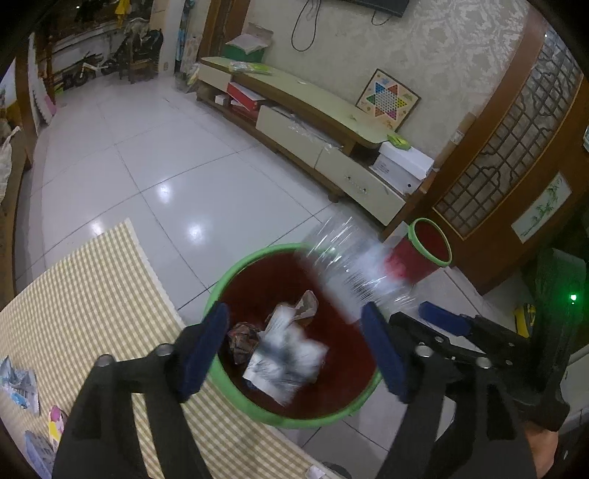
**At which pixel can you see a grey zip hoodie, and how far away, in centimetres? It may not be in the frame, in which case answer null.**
null

**How far away does pixel x=326, y=202 sit from the point where this was shot, in centimetres? Digits only.**
112.2

**Give me the range from the camera to the low TV cabinet at x=313, y=122. [centimetres] Digits only. It may not be in the frame, in which case answer null.**
96.9

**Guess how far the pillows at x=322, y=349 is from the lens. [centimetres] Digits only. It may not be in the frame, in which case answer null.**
null

